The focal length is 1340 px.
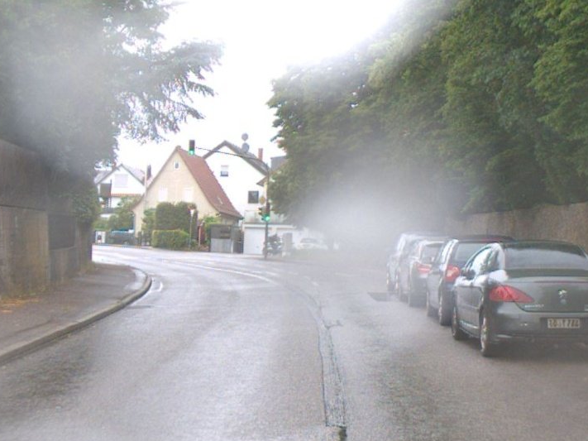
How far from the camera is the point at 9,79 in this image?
26682mm

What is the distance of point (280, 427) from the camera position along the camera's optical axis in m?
10.8

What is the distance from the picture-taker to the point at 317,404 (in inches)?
479

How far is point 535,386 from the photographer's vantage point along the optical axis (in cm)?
1354

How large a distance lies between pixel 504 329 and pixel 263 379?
3869mm

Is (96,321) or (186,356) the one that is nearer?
(186,356)

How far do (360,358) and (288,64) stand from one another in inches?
2062

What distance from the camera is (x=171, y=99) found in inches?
2099

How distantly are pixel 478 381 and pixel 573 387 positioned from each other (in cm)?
100

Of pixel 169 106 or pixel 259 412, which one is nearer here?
pixel 259 412

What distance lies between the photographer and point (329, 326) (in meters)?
21.4

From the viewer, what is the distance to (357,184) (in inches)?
2863

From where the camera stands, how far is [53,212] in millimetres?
33220

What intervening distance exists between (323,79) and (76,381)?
49.4 meters

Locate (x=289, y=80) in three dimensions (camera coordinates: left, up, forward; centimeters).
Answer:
(22, 653, 6563)

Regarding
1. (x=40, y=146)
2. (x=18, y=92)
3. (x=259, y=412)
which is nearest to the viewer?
(x=259, y=412)

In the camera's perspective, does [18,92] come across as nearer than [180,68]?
Yes

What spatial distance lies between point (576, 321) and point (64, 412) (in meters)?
7.07

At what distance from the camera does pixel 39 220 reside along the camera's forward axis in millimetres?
30082

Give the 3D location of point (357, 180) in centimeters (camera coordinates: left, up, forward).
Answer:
(-347, 206, 7269)

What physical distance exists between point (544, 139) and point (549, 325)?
648 inches

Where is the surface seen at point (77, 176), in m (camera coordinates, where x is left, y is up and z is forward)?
(5.59, 1.08, 34.71)

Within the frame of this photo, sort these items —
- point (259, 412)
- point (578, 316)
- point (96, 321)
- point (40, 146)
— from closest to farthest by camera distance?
point (259, 412) < point (578, 316) < point (96, 321) < point (40, 146)
